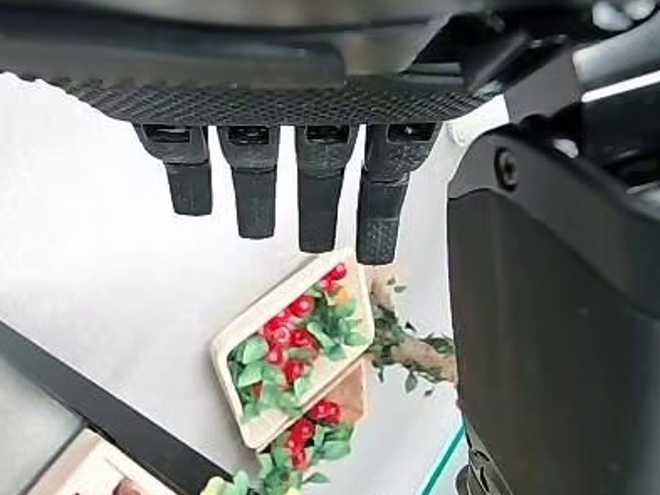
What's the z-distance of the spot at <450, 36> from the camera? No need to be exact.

The depth is 7 cm.

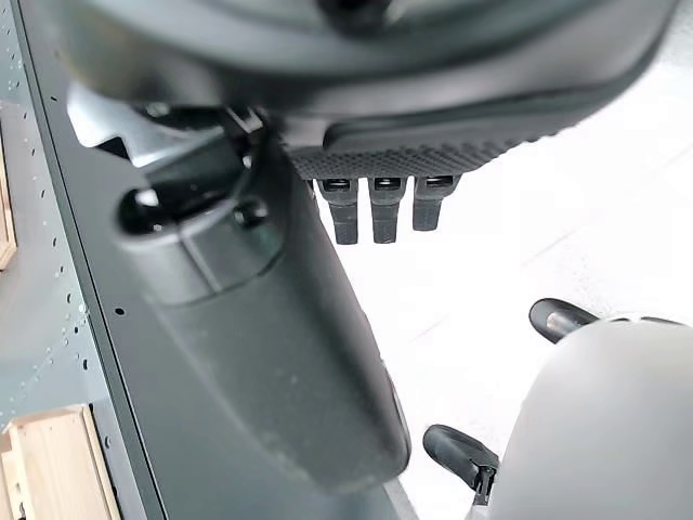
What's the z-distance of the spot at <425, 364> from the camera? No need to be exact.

The depth is 67 cm.

